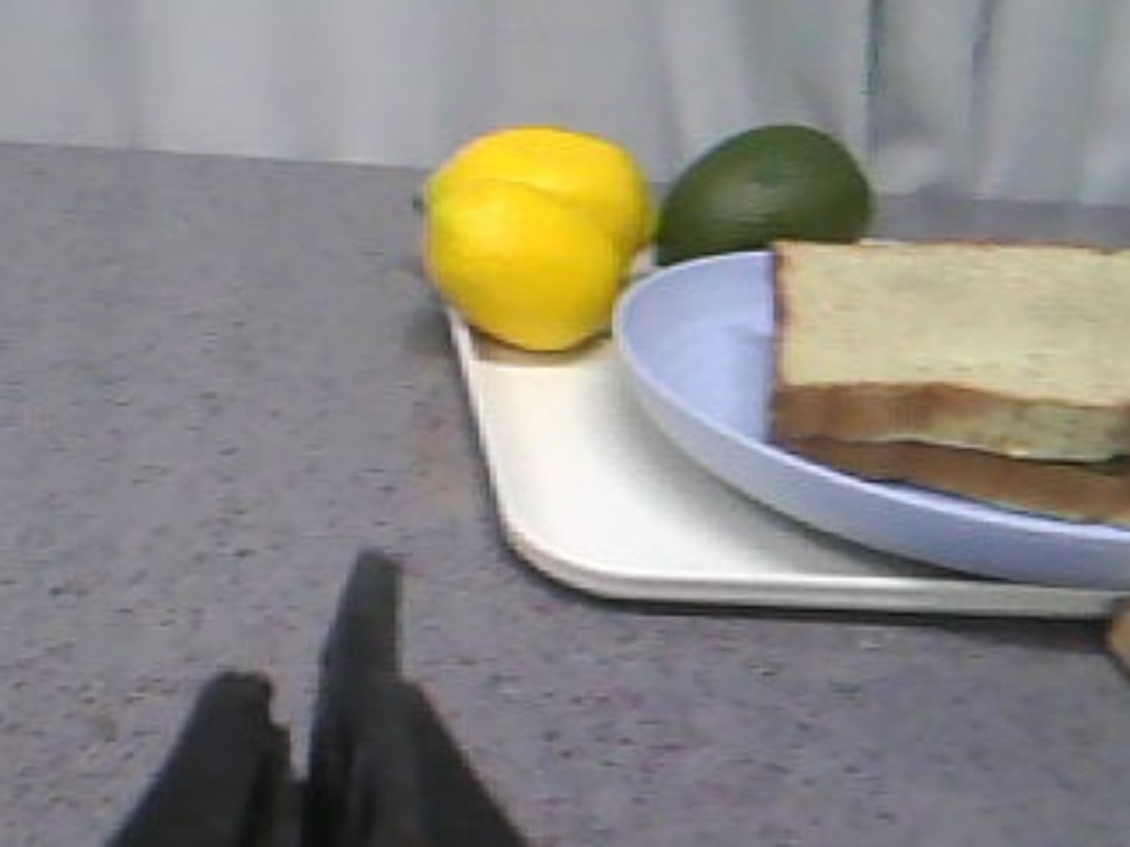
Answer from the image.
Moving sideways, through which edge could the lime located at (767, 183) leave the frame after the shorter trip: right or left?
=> Right.
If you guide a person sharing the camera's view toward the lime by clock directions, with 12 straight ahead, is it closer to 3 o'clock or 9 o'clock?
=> 3 o'clock.
